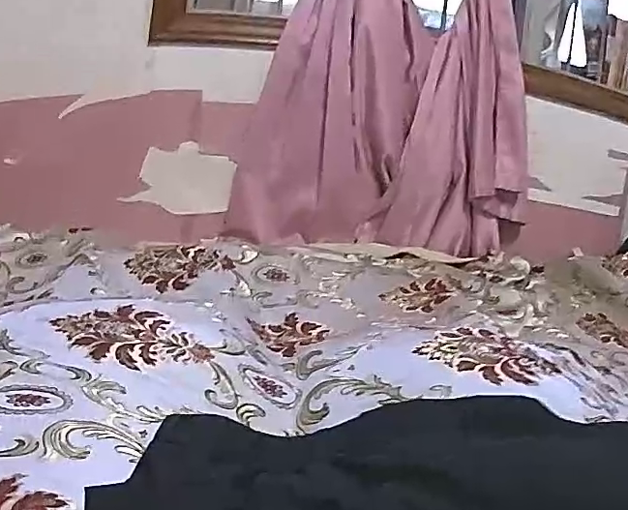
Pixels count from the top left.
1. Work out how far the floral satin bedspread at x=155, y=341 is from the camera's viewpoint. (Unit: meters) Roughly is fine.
0.68 meters
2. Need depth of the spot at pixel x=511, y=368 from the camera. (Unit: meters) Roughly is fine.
0.67 meters
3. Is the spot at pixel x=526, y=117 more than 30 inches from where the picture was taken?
yes
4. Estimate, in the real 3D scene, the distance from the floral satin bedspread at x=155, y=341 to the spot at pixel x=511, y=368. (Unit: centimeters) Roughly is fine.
42 centimeters
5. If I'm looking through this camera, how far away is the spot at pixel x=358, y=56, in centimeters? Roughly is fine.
130 centimeters
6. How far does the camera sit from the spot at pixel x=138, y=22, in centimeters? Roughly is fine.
128 centimeters
